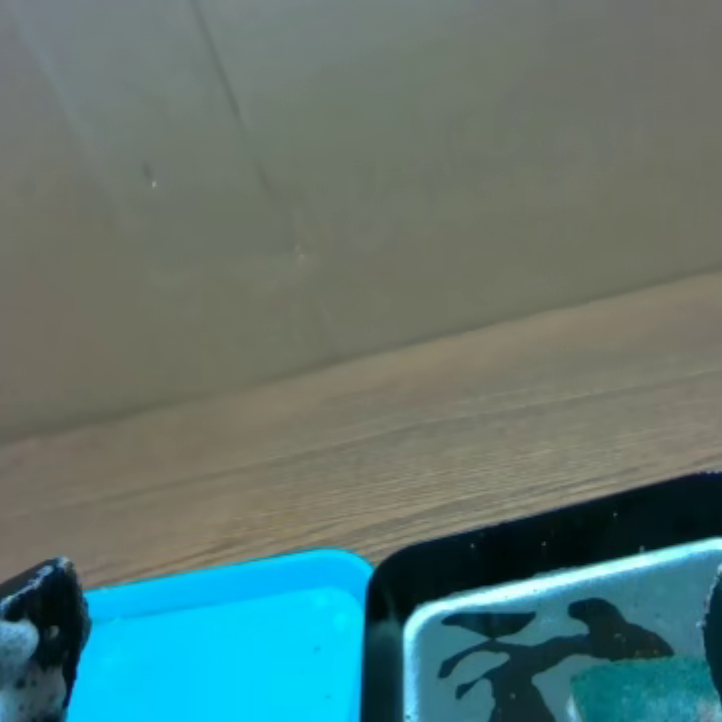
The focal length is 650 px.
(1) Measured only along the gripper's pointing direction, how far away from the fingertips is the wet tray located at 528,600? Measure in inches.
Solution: It's 7 in.
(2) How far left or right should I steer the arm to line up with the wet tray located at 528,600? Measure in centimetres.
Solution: I'd say 7 cm to the right.
